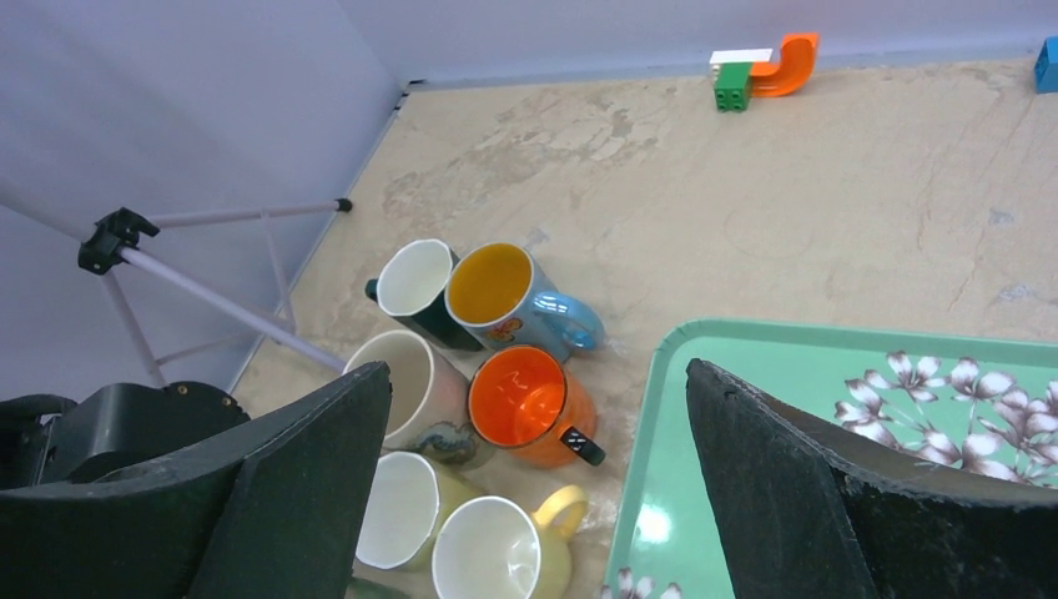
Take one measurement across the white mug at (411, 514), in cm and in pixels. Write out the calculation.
Real span ≈ 7.9 cm
Edges: (385, 568), (437, 464)
Apparent span = √((437 - 385)² + (568 - 464)²) = 116 px
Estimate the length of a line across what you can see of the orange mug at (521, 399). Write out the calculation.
Real span ≈ 11.1 cm
Edges: (475, 376), (593, 435)
Apparent span = √((593 - 475)² + (435 - 376)²) = 132 px
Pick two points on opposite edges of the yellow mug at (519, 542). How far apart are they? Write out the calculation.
Real span ≈ 9.3 cm
Edges: (436, 542), (567, 542)
Apparent span = 567 - 436 = 131 px
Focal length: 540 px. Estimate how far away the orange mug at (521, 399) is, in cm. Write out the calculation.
Depth = focal length × real span / apparent span = 540 × 11.1 / 132 = 45.4 cm
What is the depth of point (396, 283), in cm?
51.9
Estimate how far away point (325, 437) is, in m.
0.107
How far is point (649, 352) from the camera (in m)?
0.496
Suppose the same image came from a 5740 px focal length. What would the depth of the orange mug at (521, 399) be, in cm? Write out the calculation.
Depth = focal length × real span / apparent span = 5740 × 11.1 / 132 = 482.7 cm
